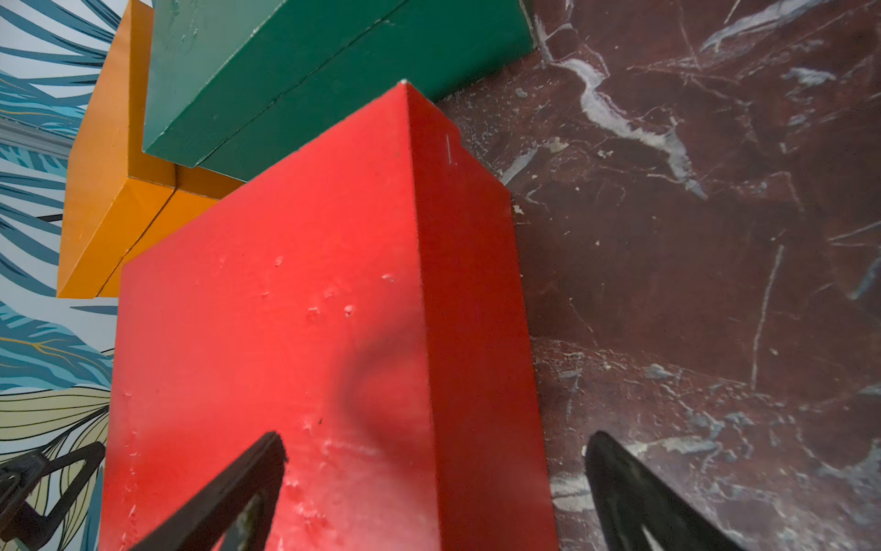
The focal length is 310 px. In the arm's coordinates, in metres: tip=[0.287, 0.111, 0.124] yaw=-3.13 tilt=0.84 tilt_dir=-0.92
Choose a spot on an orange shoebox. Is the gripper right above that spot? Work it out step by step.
Orange shoebox: pixel (133, 196)
Spot straight below the gripper: (499, 412)
Error right in the image ~ -0.393 m
Error up in the image ~ 0.163 m
Image right, in the arm's axes = (cos(yaw), sin(yaw)) = (cos(-3.13), sin(-3.13)) = (-1.000, -0.012)
Image up, in the arm's axes = (-sin(yaw), cos(yaw)) = (0.012, -1.000)
Move = error right * image right + error up * image up = -0.393 * (-1.000, -0.012) + 0.163 * (0.012, -1.000) = (0.395, -0.158) m
Target = tip + move = (0.287, 0.111) + (0.395, -0.158) = (0.682, -0.047) m
Distance to move = sqrt(0.395**2 + (-0.158)**2) = 0.425 m
Lined up (within 0.02 m)? 0.425 >= 0.02, so no
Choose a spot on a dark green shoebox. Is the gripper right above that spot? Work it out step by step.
Dark green shoebox: pixel (264, 70)
Spot straight below the gripper: (499, 412)
Error right in the image ~ -0.143 m
Error up in the image ~ 0.193 m
Image right, in the arm's axes = (cos(yaw), sin(yaw)) = (cos(-3.13), sin(-3.13)) = (-1.000, -0.012)
Image up, in the arm's axes = (-sin(yaw), cos(yaw)) = (0.012, -1.000)
Move = error right * image right + error up * image up = -0.143 * (-1.000, -0.012) + 0.193 * (0.012, -1.000) = (0.145, -0.191) m
Target = tip + move = (0.287, 0.111) + (0.145, -0.191) = (0.432, -0.080) m
Distance to move = sqrt(0.145**2 + (-0.191)**2) = 0.240 m
Lined up (within 0.02 m)? 0.240 >= 0.02, so no
